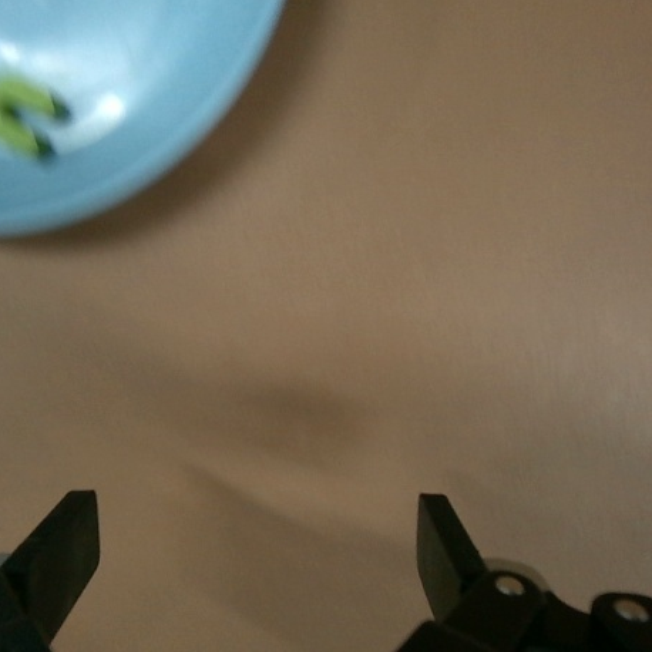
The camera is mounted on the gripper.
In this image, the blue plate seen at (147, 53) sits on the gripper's left.
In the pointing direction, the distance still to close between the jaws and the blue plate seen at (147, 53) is 3.4 cm.
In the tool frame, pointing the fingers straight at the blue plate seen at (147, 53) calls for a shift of 3.9 cm left and 14.9 cm up.
